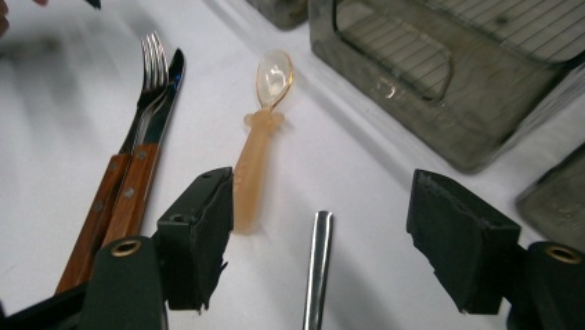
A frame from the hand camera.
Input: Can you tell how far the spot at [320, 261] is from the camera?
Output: 14.8 cm
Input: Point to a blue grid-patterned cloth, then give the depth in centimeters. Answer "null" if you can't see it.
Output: null
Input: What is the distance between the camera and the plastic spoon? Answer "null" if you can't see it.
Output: 18.1 cm
